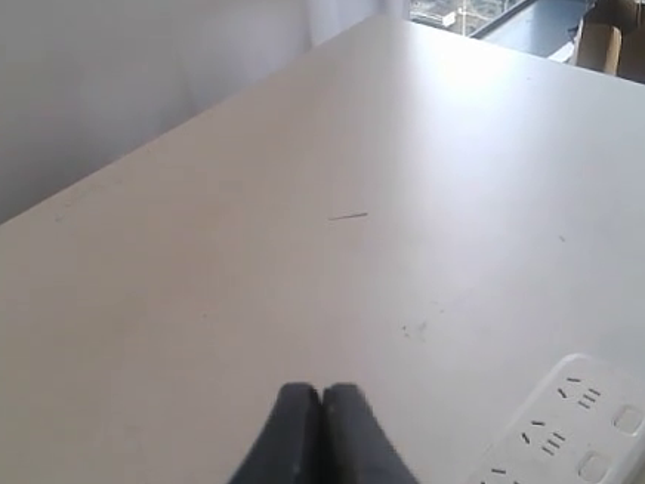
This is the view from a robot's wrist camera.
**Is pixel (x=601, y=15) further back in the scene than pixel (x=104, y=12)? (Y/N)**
Y

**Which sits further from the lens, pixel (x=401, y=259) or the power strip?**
pixel (x=401, y=259)

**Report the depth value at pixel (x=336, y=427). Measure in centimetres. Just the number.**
10.0

